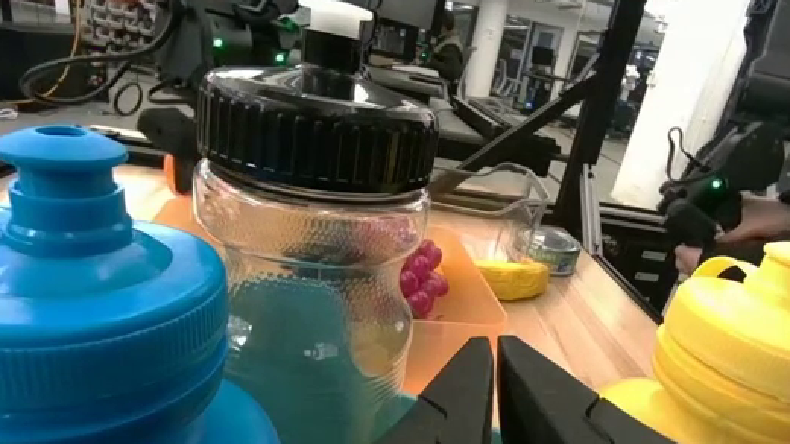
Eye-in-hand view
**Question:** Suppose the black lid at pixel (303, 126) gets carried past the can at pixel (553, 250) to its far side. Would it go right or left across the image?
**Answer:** right

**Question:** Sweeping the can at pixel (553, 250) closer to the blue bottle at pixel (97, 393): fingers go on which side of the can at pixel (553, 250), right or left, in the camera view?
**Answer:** right

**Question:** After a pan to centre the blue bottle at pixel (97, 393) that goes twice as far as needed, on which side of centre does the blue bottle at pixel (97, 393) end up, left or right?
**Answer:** right

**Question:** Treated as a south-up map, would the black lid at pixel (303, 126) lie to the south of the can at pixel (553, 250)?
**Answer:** yes

